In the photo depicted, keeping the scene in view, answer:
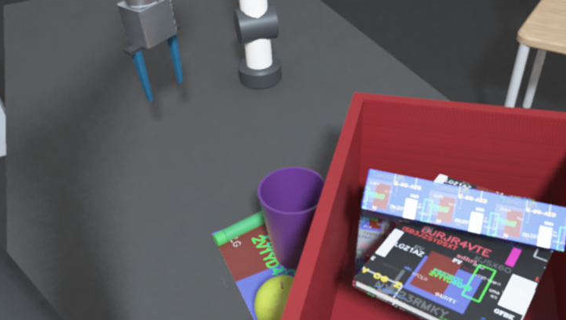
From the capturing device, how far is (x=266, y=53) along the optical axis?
944 millimetres

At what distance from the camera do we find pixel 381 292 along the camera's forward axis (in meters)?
0.434

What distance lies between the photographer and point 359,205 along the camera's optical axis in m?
0.712

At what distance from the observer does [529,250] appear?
1.532 ft

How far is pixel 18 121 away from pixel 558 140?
84.8 cm

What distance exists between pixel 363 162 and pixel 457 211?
0.226 m

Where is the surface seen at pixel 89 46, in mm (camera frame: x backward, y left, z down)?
(-1148, 423, -248)

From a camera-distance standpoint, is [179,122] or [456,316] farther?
[179,122]

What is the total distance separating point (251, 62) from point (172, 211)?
345mm

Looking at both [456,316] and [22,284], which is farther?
[456,316]

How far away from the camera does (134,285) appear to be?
0.634m

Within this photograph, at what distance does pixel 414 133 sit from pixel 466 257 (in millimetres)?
196

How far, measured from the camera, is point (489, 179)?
24.94 inches

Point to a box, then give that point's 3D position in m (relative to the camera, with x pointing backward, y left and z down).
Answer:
(464,211), at (-0.450, -0.155, 0.043)

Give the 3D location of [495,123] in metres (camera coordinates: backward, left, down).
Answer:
(-0.585, -0.234, -0.040)

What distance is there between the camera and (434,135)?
24.22 inches

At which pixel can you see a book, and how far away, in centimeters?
[456,279], 44.2 centimeters

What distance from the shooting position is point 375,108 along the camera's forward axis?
0.614 m

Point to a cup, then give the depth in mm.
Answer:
[290,198], 644 mm

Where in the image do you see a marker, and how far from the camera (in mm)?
(239, 229), 674 mm
